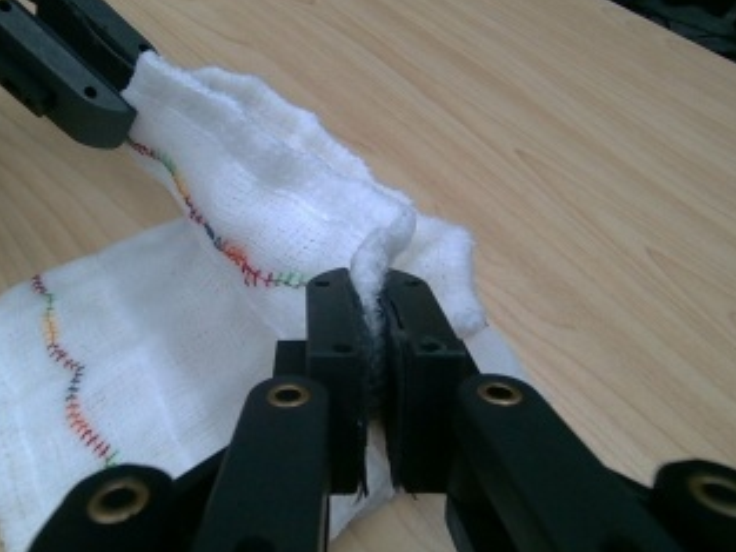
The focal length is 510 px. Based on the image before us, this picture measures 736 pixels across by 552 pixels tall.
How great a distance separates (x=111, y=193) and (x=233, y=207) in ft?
0.433

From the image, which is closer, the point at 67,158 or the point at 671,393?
the point at 671,393

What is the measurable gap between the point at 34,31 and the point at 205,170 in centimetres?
5.8

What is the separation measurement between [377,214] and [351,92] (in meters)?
0.185

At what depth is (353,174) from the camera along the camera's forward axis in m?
0.130

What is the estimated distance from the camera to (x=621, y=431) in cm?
18.2

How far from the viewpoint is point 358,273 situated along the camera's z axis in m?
0.098

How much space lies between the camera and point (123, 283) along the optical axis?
0.604 feet

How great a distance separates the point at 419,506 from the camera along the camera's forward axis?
0.158m

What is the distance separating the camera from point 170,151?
12.2cm

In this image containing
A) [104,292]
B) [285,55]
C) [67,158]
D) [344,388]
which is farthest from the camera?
[285,55]

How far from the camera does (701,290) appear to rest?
8.82 inches

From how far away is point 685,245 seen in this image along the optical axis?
0.238 metres

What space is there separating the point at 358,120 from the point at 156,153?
0.490 feet

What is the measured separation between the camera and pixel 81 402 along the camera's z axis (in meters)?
0.157

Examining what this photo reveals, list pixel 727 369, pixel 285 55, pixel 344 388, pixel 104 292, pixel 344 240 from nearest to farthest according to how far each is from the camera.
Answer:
pixel 344 388, pixel 344 240, pixel 104 292, pixel 727 369, pixel 285 55

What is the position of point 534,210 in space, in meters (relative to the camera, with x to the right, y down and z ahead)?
(0.075, -0.030, 0.240)

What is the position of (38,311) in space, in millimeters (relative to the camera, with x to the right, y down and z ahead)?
(-117, 13, 171)

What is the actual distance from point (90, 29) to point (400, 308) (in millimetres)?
125

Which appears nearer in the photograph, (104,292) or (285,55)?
(104,292)

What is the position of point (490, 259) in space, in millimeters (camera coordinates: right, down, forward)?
(51, -7, 220)

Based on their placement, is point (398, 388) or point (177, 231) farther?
point (177, 231)

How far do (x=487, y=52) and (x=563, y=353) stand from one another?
203 millimetres
